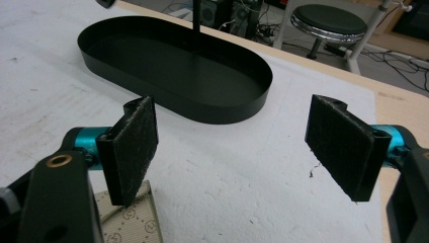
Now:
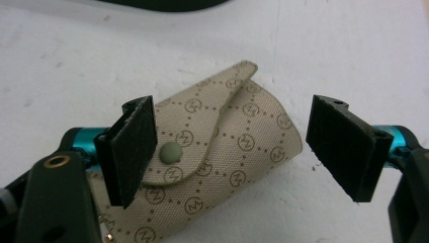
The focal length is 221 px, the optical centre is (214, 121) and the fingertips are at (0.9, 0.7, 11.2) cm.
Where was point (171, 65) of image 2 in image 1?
[183, 155]
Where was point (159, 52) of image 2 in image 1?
[179, 144]
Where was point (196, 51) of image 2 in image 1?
[203, 150]
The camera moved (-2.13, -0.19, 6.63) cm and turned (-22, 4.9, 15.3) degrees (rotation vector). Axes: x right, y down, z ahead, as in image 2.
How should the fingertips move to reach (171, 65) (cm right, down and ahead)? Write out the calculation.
In image 1: (183, 155)
Lens distortion: small
Corrected for the turn = (183, 155) rotated by (22, -4.9, -15.3) degrees = (162, 80)
Parallax in y = 80 - 65 = 15 px
Pixels from centre = 80 - 121 = -41 px
Depth = (focal length · move down - pixels from centre · move ahead) / parallax = (221 · (-0.19) - (-41) · 6.63) / 15 = (-41.99 - (-271.83)) / 15 = 229.84 / 15 = 15.3 cm
Right of the camera = (x - centre x) · depth / focal length = (171 - 214) · 15.3 / 221 = -3.0 cm
Down from the camera = (y - centre y) · depth / focal length = (65 - 121) · 15.3 / 221 = -3.9 cm
Offset = (right, down, depth) - fingertips = (-3.0, -3.9, 15.3) - (0.9, 0.7, 11.2) = (-3.9, -4.6, 4.1) cm
Between the fingers? no
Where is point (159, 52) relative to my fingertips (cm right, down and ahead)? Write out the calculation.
In image 1: (179, 144)
Lens distortion: small
Corrected for the turn = (179, 144) rotated by (22, -4.9, -15.3) degrees = (154, 70)
Parallax in y = 70 - 52 = 18 px
Pixels from centre = 70 - 121 = -51 px
Depth = (focal length · move down - pixels from centre · move ahead) / parallax = (221 · (-0.19) - (-51) · 6.63) / 18 = (-41.99 - (-338.13)) / 18 = 296.14 / 18 = 16.5 cm
Right of the camera = (x - centre x) · depth / focal length = (159 - 214) · 16.5 / 221 = -4.1 cm
Down from the camera = (y - centre y) · depth / focal length = (52 - 121) · 16.5 / 221 = -5.2 cm
Offset = (right, down, depth) - fingertips = (-4.1, -5.2, 16.5) - (0.9, 0.7, 11.2) = (-5.0, -5.9, 5.3) cm
Between the fingers? no
